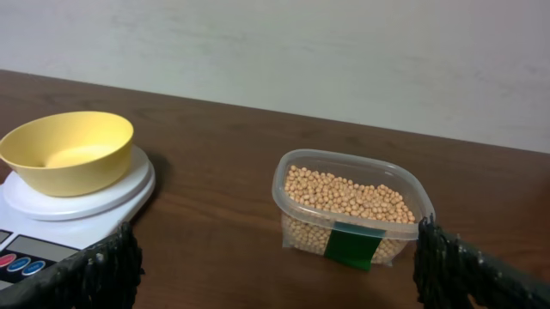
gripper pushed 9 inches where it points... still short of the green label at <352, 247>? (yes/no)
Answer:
no
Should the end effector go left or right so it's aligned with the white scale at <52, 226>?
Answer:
left
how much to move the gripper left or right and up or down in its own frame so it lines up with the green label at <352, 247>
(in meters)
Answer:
right by 0.08, down by 0.12
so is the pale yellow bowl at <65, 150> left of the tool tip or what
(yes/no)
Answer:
yes
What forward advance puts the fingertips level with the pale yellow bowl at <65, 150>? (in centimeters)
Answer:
21
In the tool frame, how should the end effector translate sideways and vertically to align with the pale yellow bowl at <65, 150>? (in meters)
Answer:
left by 0.24, down by 0.06
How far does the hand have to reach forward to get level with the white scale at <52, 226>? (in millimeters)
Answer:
134
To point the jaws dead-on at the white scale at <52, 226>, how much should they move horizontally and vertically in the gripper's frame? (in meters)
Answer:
left by 0.21, down by 0.10
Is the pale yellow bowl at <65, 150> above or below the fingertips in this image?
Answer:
above
